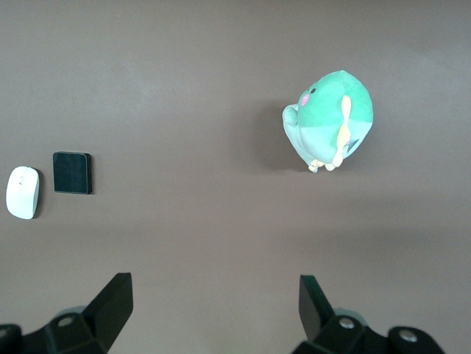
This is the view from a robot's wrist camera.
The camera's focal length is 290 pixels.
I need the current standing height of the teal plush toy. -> 182 mm.
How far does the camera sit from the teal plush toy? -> 378 mm.
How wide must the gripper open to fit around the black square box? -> 77 mm.
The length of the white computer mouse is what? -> 111 mm.
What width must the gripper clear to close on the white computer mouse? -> 64 mm.
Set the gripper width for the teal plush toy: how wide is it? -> 110 mm.
